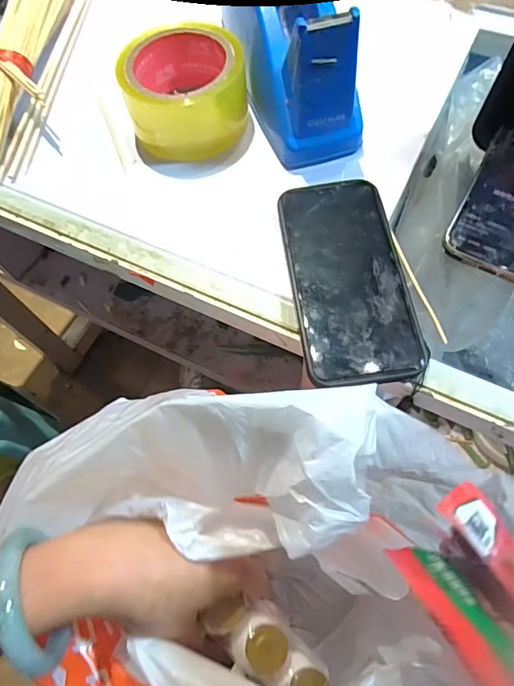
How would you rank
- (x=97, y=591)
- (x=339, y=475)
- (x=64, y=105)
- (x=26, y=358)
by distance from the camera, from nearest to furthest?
(x=339, y=475)
(x=97, y=591)
(x=64, y=105)
(x=26, y=358)

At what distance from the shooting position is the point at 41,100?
42.0 cm

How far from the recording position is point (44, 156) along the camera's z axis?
0.402 m

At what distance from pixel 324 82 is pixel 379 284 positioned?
150mm

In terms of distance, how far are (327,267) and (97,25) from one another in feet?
1.219

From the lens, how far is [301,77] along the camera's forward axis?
0.319 meters

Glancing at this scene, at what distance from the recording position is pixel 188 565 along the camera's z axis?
254 millimetres

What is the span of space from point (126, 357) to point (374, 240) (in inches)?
35.94

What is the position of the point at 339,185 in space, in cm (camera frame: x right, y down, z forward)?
(6.3, -12.1, 35.3)

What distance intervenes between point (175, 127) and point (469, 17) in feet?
1.039

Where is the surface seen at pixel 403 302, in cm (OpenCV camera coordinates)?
(9.8, -2.7, 30.6)

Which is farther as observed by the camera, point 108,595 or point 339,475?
point 108,595

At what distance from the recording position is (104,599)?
0.230 m

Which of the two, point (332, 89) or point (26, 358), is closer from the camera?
point (332, 89)

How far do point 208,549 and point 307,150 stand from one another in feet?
0.981

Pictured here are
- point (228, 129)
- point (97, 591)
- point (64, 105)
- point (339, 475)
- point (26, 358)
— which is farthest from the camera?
point (26, 358)

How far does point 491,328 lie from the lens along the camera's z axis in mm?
374

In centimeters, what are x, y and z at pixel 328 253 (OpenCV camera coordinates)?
(5.1, -6.3, 32.3)

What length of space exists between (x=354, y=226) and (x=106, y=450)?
0.740 feet

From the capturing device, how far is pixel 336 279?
316mm

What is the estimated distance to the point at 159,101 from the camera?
34.8 cm

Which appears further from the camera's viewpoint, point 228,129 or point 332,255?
point 228,129

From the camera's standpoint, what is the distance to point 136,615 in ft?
0.778
